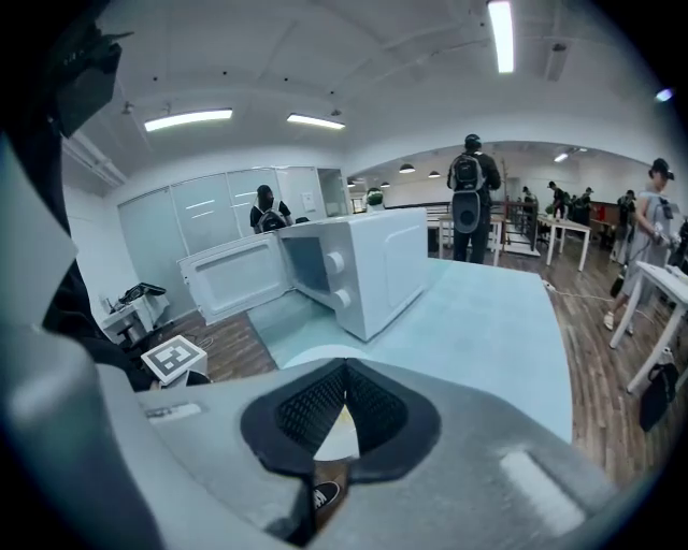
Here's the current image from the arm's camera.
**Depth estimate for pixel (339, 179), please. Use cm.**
Roughly 442 centimeters from the viewpoint.

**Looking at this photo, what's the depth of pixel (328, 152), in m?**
3.85 meters, roughly.

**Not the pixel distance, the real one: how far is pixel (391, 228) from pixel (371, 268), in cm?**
Around 10 centimeters, point to point.

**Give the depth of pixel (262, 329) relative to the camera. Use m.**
Somewhere near 0.44 meters.

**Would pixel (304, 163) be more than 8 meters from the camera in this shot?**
No

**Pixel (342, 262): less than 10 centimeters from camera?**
No

